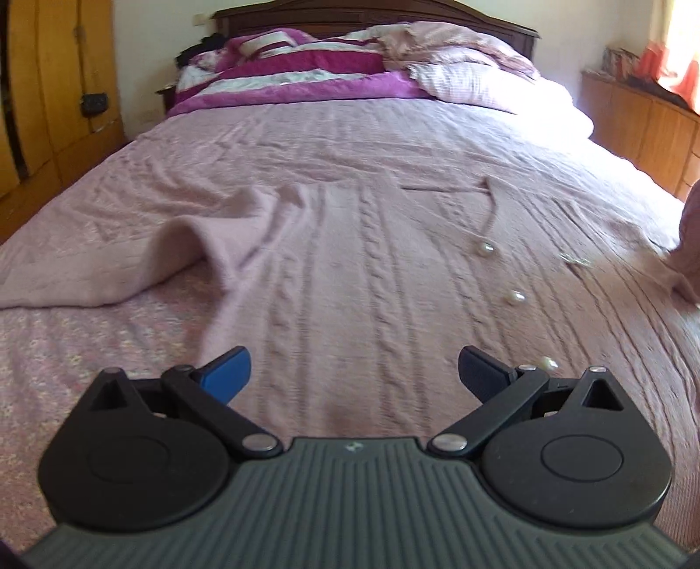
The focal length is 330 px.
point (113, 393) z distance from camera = 7 centimetres.
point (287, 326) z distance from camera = 22 centimetres.
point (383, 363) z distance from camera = 20 centimetres.
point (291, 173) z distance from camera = 46 centimetres.
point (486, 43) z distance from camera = 111 centimetres.
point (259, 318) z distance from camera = 22 centimetres.
